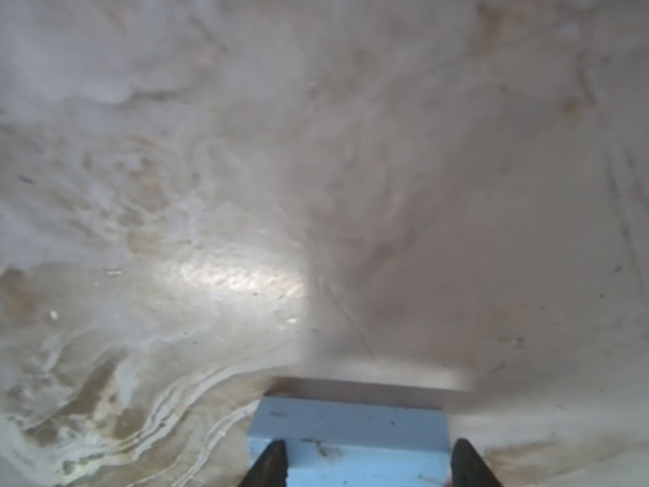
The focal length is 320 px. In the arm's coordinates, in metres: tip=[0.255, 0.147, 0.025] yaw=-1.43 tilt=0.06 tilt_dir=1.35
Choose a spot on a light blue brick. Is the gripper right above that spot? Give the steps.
Light blue brick: at (369, 456)
Going straight down, the gripper lands at: (372, 457)
Gap right in the image: about -0.001 m
Gap up in the image: about 0.000 m
Image right, in the arm's axes = (cos(yaw), sin(yaw)) = (cos(-1.43), sin(-1.43)) = (0.140, -0.990)
Image up, in the arm's axes = (-sin(yaw), cos(yaw)) = (0.990, 0.140)
Move = gap right * image right + gap up * image up = -0.001 * (0.140, -0.990) + 0.000 * (0.990, 0.140) = (0.000, 0.001) m
Target = tip + move = (0.255, 0.147) + (0.000, 0.001) = (0.255, 0.148) m
Length of the move = sqrt(0.000^2 + 0.001^2) = 0.001 m
Lined up (within 0.02 m)? 0.001 < 0.02, so yes
